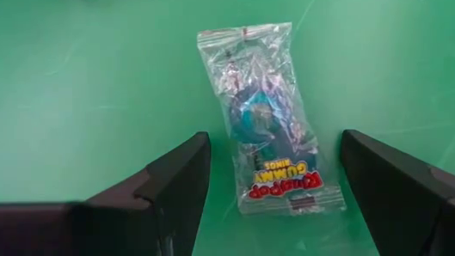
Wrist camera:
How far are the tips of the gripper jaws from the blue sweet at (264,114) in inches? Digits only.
0.6
